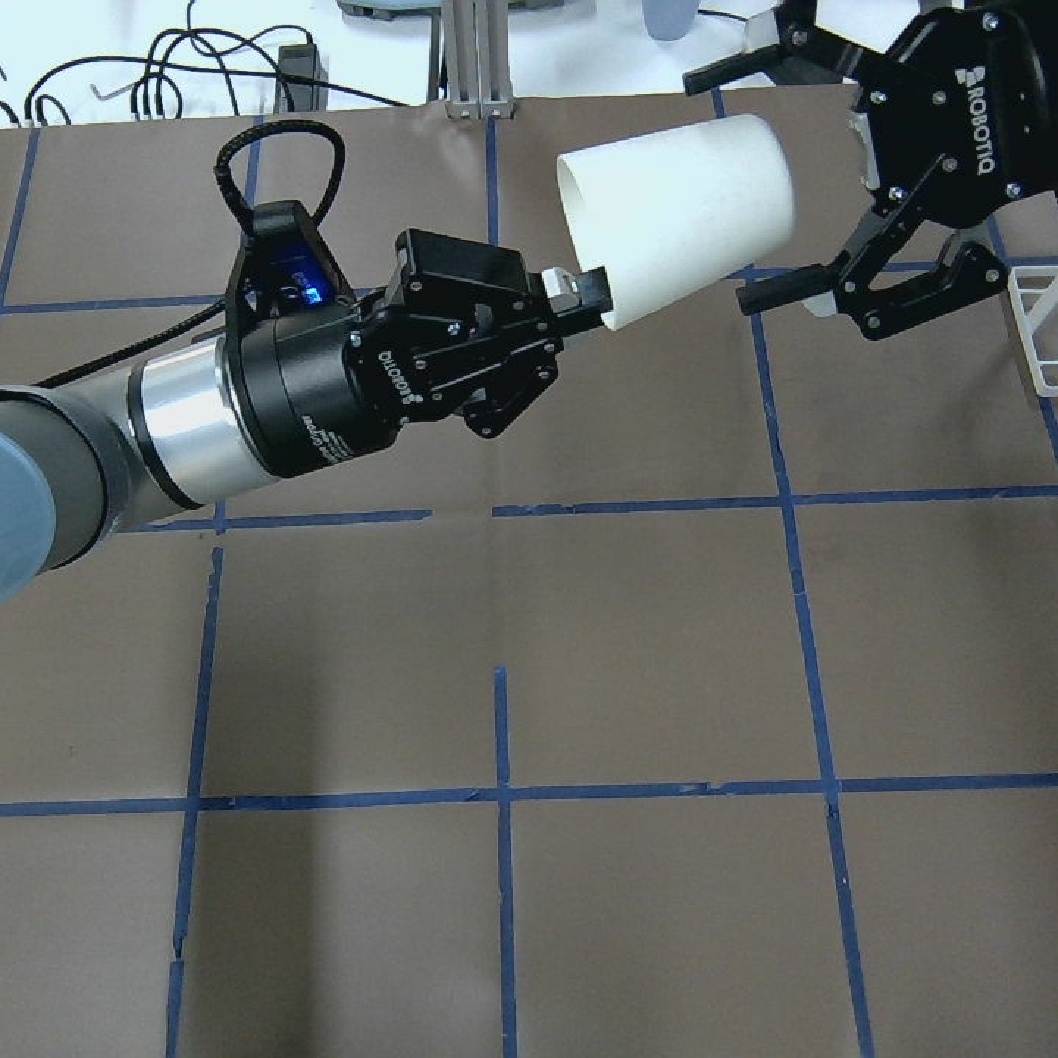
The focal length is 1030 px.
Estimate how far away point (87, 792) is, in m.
0.80
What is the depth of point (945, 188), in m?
0.40
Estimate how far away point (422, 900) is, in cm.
75.7
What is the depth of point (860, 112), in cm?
40.2
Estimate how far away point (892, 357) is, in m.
0.92
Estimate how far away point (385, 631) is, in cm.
84.3
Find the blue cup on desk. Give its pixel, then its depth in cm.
(666, 19), 117.8 cm
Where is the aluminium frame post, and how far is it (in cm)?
(478, 33), 97.2 cm
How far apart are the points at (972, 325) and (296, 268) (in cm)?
69.4
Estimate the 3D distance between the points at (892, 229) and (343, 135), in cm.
78.0
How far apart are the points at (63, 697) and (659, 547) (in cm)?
50.4
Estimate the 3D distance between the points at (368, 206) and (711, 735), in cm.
61.3
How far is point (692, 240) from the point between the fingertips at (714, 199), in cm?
3.3
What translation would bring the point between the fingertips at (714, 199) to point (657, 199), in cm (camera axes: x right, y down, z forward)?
-2.9, 0.8, -2.6
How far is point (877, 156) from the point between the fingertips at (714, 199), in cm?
6.4
